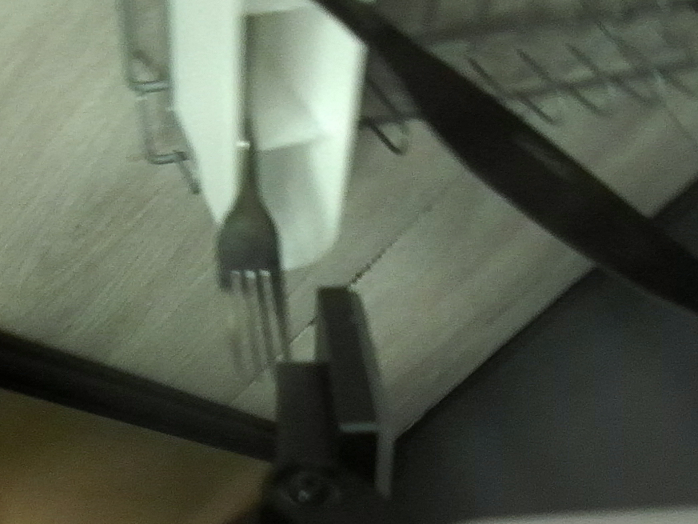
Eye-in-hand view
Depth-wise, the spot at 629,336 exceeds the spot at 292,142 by 11.2 inches.
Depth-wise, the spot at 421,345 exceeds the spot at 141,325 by 4.7 inches.
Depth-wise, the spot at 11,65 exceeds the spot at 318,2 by 2.9 inches.
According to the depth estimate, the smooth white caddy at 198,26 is 11.5 inches from the camera.
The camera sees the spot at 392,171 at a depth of 18.4 inches.
